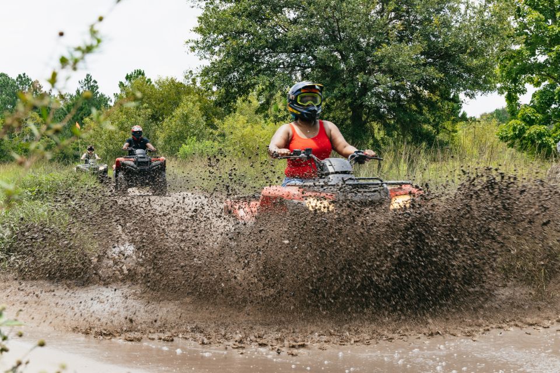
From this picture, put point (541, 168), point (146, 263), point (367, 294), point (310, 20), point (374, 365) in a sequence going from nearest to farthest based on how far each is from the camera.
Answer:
1. point (374, 365)
2. point (367, 294)
3. point (146, 263)
4. point (541, 168)
5. point (310, 20)

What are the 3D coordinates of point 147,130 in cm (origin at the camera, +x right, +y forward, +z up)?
(-962, 4178, 410)

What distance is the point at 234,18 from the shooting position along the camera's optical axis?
833 inches

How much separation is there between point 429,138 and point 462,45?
3.45 meters

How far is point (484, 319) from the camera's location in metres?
5.39

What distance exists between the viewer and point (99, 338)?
197 inches

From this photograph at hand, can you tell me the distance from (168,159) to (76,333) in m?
25.3

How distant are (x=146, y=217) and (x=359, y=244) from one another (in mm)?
2906

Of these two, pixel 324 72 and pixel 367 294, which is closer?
pixel 367 294

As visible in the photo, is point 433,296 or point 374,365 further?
point 433,296

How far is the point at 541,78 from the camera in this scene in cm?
2966

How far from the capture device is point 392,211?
5.40m

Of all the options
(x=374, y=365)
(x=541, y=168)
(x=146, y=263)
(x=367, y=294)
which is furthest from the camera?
(x=541, y=168)

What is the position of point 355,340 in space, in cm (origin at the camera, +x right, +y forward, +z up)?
(64, 483, -130)

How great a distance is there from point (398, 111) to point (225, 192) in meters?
8.27

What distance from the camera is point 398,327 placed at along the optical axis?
5.12m

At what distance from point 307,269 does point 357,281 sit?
0.48m

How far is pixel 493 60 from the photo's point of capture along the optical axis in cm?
2058

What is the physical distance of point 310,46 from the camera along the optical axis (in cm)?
2011

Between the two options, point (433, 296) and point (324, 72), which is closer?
point (433, 296)

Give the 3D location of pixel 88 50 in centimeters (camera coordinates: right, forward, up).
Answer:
(-50, 151, 36)

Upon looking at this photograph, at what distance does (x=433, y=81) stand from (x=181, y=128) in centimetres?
2064

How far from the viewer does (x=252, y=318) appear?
17.7ft
